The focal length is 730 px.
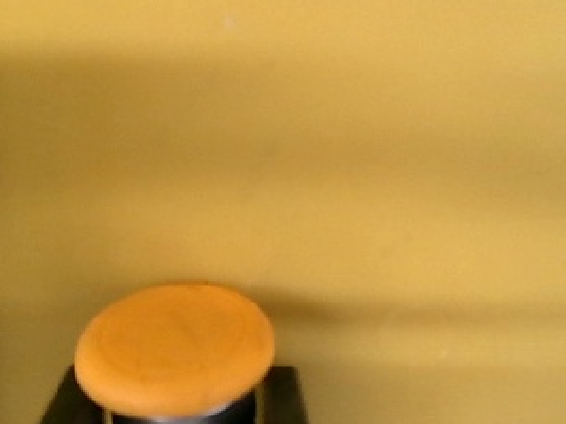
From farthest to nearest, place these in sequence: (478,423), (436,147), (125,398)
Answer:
(478,423)
(436,147)
(125,398)

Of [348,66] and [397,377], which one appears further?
[397,377]

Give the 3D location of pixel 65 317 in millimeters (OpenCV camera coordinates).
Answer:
(-50, 24, 164)

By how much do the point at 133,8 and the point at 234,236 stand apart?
0.173 feet

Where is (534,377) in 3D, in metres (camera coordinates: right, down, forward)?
(0.057, 0.037, 0.175)

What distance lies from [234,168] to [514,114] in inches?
2.28

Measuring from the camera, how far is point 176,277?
0.162m

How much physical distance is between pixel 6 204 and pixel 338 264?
0.240ft

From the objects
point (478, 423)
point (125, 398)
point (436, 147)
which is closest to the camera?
point (125, 398)

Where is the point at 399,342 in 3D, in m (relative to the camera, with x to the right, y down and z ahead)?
(0.026, 0.029, 0.170)

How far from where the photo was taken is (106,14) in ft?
0.458

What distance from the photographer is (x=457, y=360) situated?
17.2cm

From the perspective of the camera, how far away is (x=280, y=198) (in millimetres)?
156

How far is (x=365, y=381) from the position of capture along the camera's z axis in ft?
0.569

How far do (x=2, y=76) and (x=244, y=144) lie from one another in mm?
51

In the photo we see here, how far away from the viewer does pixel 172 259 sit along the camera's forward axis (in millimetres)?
160

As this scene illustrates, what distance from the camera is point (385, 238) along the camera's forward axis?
161 millimetres

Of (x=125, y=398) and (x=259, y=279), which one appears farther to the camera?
(x=259, y=279)

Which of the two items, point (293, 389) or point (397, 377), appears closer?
point (293, 389)

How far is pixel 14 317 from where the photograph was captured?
16.3cm

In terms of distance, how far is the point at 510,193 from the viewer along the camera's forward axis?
158mm

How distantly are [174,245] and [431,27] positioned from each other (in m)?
0.070

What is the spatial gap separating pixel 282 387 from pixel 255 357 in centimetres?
1.3
